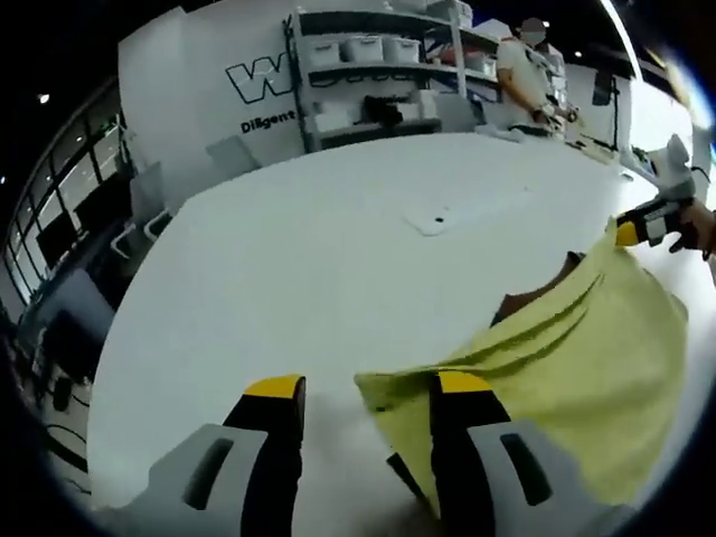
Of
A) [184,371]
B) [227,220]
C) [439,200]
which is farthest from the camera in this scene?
[227,220]

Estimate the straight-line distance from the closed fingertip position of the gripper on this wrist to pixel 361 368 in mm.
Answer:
24

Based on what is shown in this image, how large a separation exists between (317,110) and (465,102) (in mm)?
1419

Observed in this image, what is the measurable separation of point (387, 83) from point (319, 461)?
287.1 cm

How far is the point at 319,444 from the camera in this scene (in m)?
0.11

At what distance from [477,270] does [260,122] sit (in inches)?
92.93

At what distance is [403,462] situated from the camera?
0.296ft

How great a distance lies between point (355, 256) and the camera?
0.773 feet

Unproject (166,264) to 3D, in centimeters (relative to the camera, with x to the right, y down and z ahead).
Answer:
(-32.3, -0.6, 29.0)

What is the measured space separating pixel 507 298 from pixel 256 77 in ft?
8.21

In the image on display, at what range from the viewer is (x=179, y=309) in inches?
8.05

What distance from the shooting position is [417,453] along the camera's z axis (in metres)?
0.09

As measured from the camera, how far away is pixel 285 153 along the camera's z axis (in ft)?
6.69

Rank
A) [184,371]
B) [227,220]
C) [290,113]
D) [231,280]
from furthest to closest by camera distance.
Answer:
[290,113], [227,220], [231,280], [184,371]

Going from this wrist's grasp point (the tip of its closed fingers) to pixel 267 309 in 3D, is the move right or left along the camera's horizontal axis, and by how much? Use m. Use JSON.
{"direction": "left", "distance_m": 0.080}

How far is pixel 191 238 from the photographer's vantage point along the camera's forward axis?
342 mm

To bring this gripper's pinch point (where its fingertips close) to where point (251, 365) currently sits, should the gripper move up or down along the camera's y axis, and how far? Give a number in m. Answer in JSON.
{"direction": "down", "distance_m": 0.021}

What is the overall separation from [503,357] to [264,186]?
543 millimetres

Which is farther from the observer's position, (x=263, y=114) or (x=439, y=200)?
(x=263, y=114)

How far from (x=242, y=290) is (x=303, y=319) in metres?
0.09

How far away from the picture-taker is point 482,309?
0.17m

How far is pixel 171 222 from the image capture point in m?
0.46

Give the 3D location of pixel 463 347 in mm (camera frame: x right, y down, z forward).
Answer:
(64, 50, 136)

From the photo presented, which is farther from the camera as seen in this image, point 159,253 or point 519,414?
point 159,253

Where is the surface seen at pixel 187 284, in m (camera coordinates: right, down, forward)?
(-0.220, 0.020, 0.237)

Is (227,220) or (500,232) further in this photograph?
(227,220)

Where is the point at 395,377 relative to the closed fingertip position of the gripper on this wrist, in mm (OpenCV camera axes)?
(20, 10, -3)
